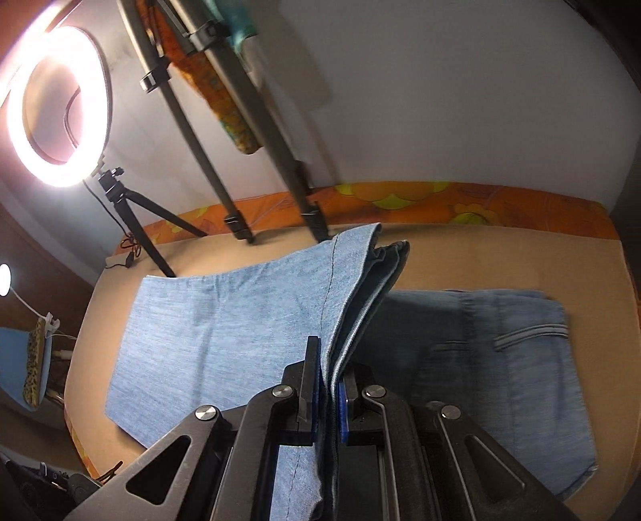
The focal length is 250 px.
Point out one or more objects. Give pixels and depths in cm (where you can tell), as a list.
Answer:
- bench [480,256]: 21.5 cm
- ring light [60,108]

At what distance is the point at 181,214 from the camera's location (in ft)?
1.52

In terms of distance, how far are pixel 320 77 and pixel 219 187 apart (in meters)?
0.17

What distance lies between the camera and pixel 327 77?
20.2 centimetres

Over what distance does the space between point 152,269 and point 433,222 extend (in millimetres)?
476

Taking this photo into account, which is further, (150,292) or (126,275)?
(126,275)

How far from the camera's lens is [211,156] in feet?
1.06

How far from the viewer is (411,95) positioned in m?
0.20

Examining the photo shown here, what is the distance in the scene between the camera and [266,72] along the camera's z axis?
0.664ft

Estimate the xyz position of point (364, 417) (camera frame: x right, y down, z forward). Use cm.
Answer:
(1.4, 4.9, 7.4)

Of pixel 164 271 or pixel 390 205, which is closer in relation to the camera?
pixel 390 205

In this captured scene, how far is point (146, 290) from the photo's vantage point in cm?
24.7

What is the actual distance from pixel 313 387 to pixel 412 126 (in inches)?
10.94

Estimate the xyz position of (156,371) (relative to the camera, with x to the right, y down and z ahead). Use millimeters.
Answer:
(-166, 97, 194)

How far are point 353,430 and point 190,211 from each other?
51.1cm

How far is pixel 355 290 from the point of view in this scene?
12.1cm

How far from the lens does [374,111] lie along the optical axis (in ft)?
0.75

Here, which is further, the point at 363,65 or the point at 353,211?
the point at 353,211
